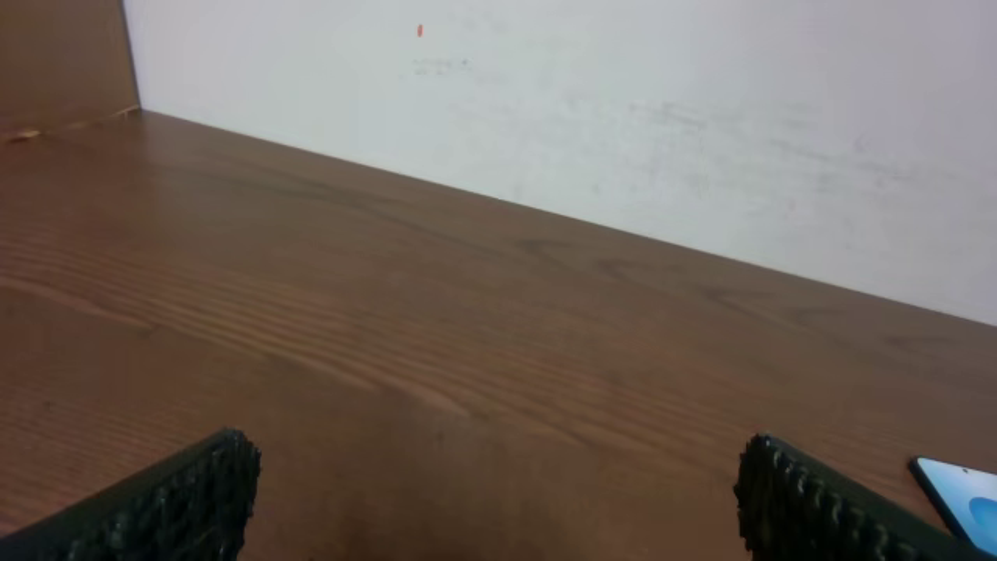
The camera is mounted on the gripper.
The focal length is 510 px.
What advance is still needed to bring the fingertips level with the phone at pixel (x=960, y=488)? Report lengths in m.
approximately 0.173 meters

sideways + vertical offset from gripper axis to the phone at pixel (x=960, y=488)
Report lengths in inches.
12.2 inches right, 8.0 inches down

